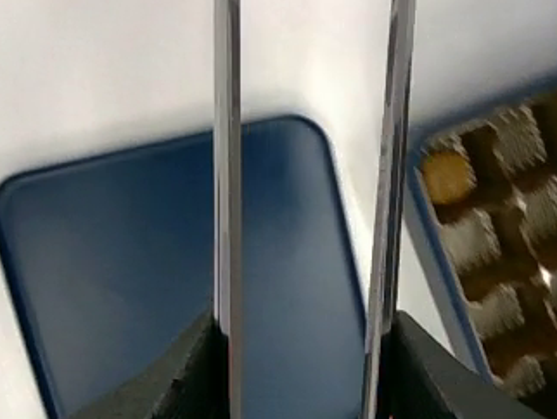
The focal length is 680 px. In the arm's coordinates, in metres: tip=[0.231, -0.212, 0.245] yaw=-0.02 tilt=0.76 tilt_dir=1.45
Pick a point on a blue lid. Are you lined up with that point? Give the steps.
Blue lid: pixel (102, 236)
Going straight down, the gripper lands at: (267, 233)
Offset right in the image: about -0.089 m
Offset up in the image: about 0.000 m
Image right, in the arm's axes = (cos(yaw), sin(yaw)) = (cos(-0.02), sin(-0.02)) = (1.000, -0.020)
Image up, in the arm's axes = (-sin(yaw), cos(yaw)) = (0.020, 1.000)
Move = offset right * image right + offset up * image up = -0.089 * (1.000, -0.020) + 0.000 * (0.020, 1.000) = (-0.089, 0.002) m
Target = tip + move = (0.231, -0.212) + (-0.089, 0.002) = (0.142, -0.210) m
Length of the move = sqrt((-0.089)^2 + 0.002^2) = 0.089 m
Lined up (within 0.02 m)? 0.089 >= 0.02, so no
